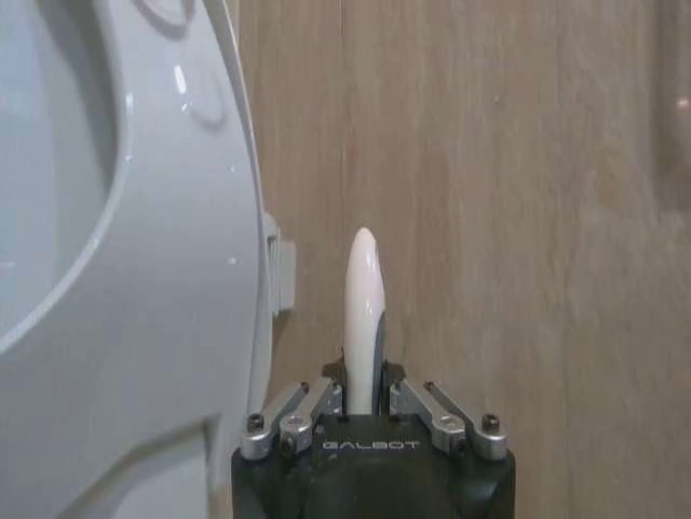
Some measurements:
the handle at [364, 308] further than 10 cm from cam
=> Yes.
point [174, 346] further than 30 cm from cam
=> No.
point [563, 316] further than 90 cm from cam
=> No.
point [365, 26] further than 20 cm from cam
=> Yes.
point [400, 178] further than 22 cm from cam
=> Yes.
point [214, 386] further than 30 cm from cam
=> No.
